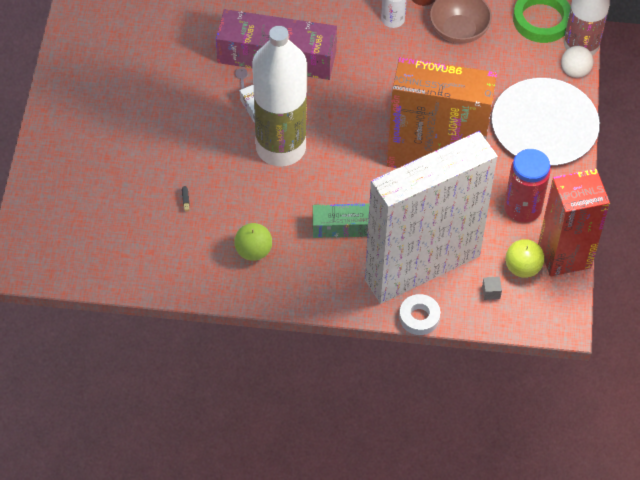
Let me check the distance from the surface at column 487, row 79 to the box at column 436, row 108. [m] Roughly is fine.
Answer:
0.1
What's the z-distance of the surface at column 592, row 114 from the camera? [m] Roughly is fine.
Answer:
3.0
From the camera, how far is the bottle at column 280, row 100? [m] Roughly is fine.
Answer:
2.8
